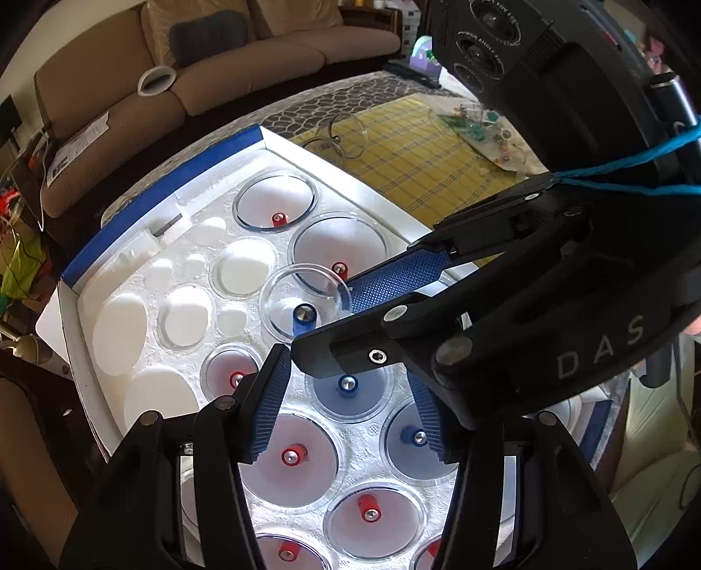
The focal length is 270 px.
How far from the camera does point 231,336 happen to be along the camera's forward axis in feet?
0.53

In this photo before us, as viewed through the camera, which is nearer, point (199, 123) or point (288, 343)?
point (288, 343)

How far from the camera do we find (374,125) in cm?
43.5

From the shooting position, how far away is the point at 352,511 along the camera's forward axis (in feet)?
0.37

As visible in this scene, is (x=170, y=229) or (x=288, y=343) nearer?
(x=288, y=343)

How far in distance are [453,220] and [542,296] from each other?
93mm

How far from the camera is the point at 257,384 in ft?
0.29

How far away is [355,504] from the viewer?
0.380 ft

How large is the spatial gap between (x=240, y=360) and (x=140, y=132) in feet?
2.99

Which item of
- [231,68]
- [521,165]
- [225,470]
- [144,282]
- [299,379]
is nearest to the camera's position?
[225,470]

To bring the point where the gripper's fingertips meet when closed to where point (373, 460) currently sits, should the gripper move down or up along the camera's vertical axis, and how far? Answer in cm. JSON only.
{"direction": "down", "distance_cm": 6.5}

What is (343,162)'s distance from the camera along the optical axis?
1.217ft

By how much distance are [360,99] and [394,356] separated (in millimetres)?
602

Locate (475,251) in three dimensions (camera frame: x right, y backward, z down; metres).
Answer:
(0.058, -0.113, -0.014)

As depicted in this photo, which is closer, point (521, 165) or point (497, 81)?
point (497, 81)

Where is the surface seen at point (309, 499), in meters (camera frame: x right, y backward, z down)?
(-0.022, -0.115, 0.121)

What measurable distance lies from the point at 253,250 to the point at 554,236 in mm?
189

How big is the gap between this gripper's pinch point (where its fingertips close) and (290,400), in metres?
0.05

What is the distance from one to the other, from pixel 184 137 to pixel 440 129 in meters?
0.84

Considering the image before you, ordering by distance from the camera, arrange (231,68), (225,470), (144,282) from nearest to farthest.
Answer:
(225,470) < (144,282) < (231,68)

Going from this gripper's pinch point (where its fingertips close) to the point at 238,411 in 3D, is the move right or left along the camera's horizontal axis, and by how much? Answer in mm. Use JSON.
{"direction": "left", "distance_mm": 35}

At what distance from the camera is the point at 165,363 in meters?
0.15

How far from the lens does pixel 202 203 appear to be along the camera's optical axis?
0.22m

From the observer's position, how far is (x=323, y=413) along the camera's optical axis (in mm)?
140

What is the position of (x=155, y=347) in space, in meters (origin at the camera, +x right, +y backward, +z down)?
(-0.137, -0.152, 0.046)

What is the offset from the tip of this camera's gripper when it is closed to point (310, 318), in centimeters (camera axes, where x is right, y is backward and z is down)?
(-2.3, -3.2, -1.3)

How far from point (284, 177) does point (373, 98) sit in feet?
1.42
